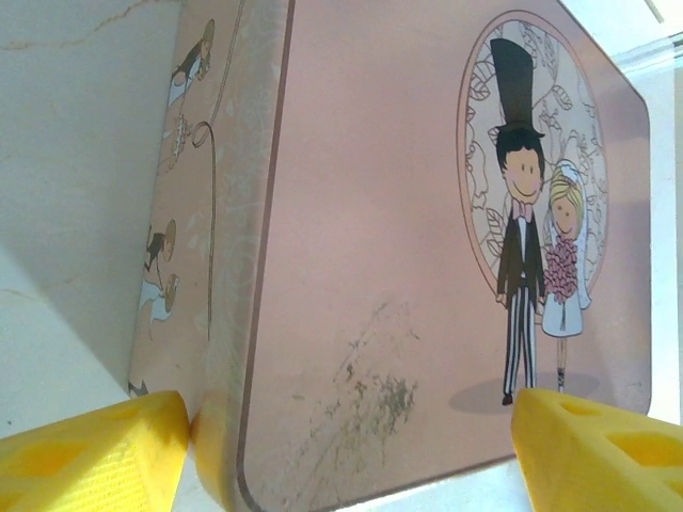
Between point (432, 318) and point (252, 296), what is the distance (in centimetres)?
5.2

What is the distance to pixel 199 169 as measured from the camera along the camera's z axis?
10.9 cm

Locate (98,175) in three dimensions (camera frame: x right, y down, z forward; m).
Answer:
(-0.078, -0.026, 0.134)

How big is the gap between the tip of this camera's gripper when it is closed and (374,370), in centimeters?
1.1

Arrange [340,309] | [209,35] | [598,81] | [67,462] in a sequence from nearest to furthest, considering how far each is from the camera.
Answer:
[67,462]
[340,309]
[209,35]
[598,81]

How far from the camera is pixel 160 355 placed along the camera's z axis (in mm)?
113

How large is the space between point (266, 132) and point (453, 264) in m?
0.063

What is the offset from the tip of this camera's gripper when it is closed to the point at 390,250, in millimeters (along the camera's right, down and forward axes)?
(10, -36, 8)

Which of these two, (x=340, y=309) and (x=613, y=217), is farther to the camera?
(x=613, y=217)

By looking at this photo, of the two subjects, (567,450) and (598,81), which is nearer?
(567,450)

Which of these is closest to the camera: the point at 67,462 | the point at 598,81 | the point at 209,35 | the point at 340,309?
the point at 67,462

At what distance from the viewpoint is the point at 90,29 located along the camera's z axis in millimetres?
133

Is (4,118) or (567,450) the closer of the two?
(567,450)

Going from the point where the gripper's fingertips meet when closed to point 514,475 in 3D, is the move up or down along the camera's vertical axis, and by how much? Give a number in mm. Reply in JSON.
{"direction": "down", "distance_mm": 118}

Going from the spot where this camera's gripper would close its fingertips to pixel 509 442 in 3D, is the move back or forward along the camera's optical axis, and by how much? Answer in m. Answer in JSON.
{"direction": "forward", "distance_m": 0.037}

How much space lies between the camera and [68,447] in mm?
69

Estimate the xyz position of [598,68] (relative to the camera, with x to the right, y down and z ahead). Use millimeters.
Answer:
(113, -82, 183)

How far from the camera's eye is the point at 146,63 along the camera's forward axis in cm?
14.4

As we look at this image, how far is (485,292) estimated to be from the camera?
0.411ft

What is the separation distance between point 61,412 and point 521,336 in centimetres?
14.6

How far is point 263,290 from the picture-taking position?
3.16 inches

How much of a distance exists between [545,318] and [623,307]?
0.076 meters

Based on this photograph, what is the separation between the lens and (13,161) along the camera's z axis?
0.120m

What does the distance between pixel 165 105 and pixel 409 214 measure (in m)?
0.099

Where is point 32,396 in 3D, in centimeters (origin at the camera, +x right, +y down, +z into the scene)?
(-9.0, 4.1, 12.1)

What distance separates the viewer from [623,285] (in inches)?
7.69

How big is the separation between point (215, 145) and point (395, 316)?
60 millimetres
